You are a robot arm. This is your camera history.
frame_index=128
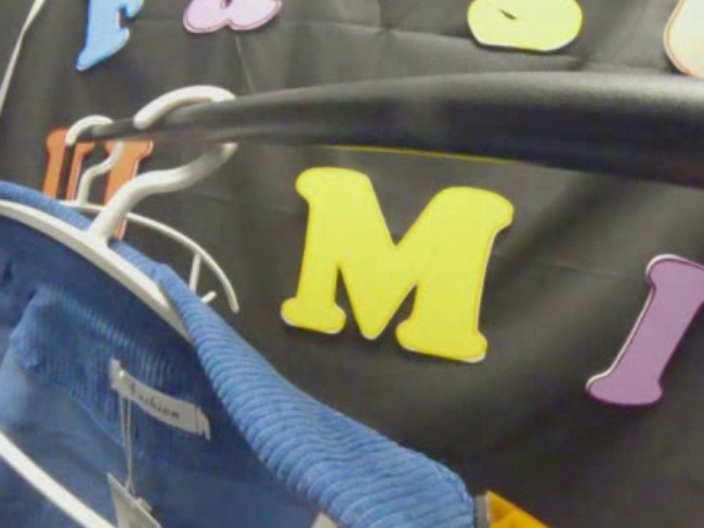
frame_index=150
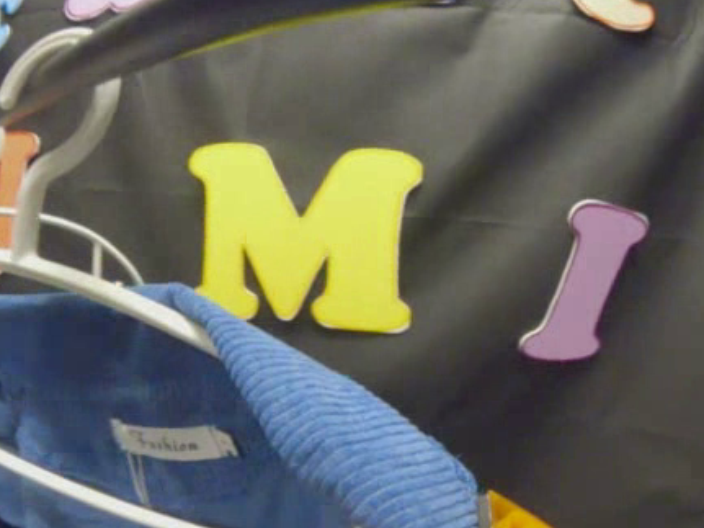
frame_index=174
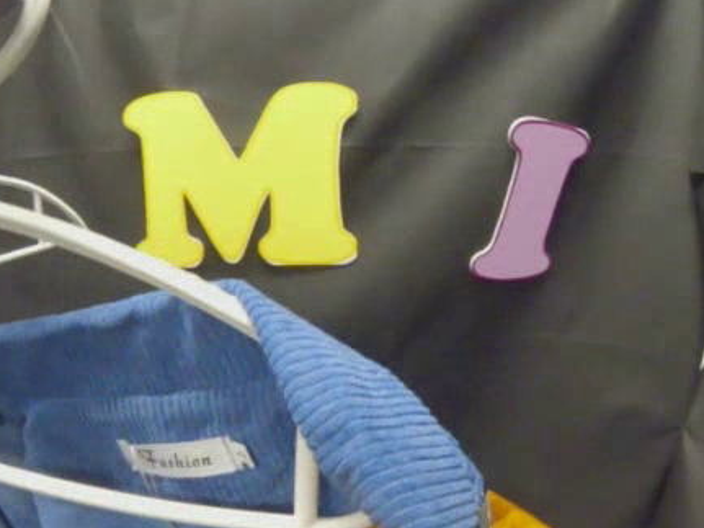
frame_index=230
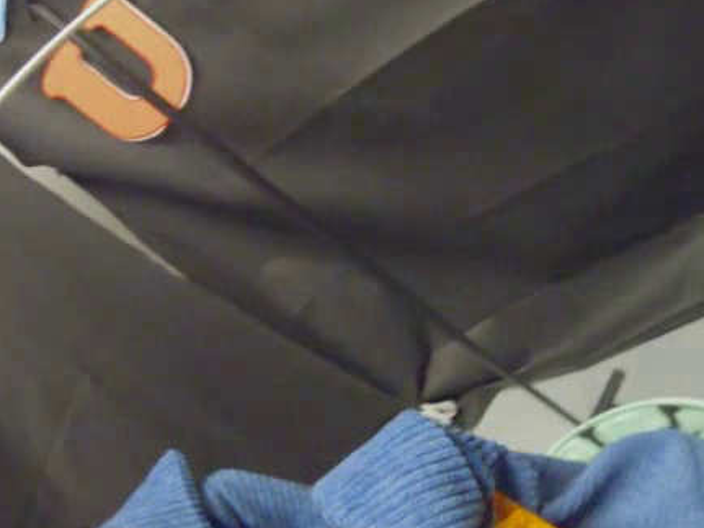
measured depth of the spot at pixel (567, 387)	133 centimetres
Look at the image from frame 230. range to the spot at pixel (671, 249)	102 centimetres
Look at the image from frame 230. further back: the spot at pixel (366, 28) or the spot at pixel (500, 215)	the spot at pixel (500, 215)
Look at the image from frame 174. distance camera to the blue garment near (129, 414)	19 centimetres
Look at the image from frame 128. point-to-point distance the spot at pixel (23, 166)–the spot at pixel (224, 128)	93 centimetres
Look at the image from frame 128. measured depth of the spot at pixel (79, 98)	87 centimetres
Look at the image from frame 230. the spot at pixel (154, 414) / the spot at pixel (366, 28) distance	93 centimetres
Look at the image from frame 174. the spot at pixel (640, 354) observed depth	75 centimetres
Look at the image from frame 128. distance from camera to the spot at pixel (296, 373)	86 centimetres
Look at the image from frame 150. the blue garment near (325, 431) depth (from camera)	12 centimetres
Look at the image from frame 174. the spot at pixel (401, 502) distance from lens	11 centimetres
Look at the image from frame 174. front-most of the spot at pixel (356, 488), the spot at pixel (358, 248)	the spot at pixel (356, 488)
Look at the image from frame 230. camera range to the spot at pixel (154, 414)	103 centimetres
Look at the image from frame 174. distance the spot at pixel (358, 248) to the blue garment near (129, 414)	58 centimetres
